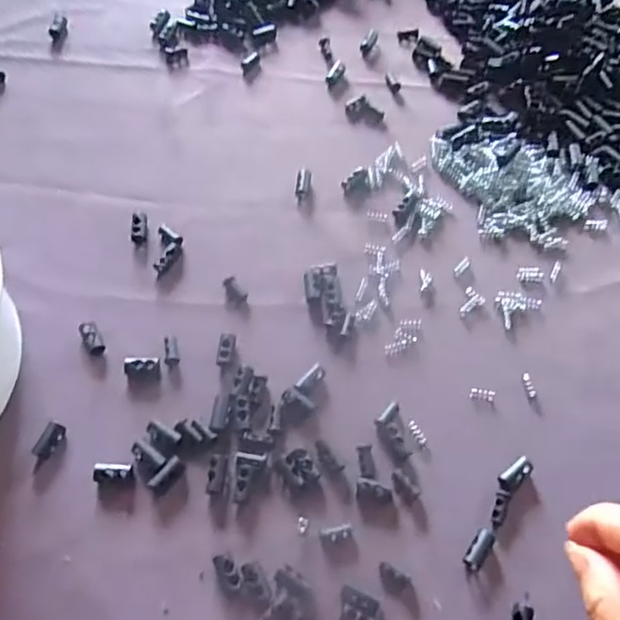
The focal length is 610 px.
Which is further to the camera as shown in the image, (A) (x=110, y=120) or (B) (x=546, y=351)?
(A) (x=110, y=120)

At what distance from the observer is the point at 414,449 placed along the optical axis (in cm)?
31.8

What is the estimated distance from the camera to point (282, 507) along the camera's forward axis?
0.992 feet

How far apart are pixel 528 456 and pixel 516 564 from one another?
0.055 m

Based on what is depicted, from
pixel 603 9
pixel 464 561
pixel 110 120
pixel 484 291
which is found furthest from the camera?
pixel 603 9

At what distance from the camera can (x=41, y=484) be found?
0.301 meters

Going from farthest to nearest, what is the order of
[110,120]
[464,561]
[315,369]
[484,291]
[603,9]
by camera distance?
[603,9], [110,120], [484,291], [315,369], [464,561]

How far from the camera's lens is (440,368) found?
0.343 meters

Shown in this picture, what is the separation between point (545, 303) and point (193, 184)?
233 millimetres

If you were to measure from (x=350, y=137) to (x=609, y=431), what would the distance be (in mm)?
246

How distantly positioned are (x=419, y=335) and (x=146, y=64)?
0.279 meters

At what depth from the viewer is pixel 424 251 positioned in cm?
37.8

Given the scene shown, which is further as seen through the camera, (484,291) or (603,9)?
(603,9)

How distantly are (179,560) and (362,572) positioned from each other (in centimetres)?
8.7

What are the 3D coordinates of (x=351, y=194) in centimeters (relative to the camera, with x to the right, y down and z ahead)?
(2.7, -7.5, 39.5)

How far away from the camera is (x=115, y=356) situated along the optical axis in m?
0.333

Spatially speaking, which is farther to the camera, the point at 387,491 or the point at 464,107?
the point at 464,107

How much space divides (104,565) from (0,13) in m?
0.399

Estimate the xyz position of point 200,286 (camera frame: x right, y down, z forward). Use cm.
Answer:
(-6.5, -1.4, 36.0)

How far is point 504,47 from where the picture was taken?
44.6cm

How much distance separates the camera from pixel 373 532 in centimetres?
30.0

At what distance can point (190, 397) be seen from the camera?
0.324 meters

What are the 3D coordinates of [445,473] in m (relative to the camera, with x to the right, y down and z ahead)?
(0.070, 0.085, 0.313)
